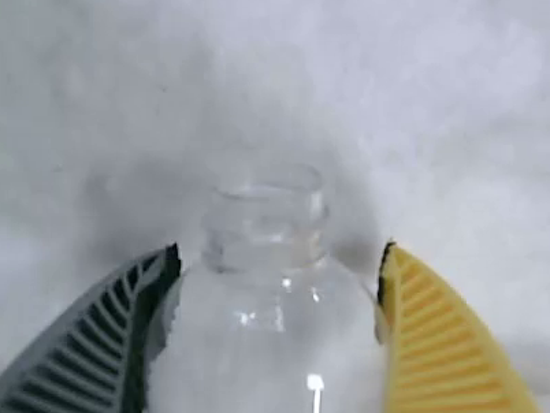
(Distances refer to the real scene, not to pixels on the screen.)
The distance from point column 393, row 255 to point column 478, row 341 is 26 mm.
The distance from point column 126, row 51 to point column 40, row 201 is 36 mm.
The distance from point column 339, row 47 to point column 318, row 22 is 6 mm.
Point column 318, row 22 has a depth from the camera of 115 mm.
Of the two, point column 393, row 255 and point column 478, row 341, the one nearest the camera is point column 478, row 341.
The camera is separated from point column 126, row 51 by 116 mm.
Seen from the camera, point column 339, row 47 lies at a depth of 117 mm.
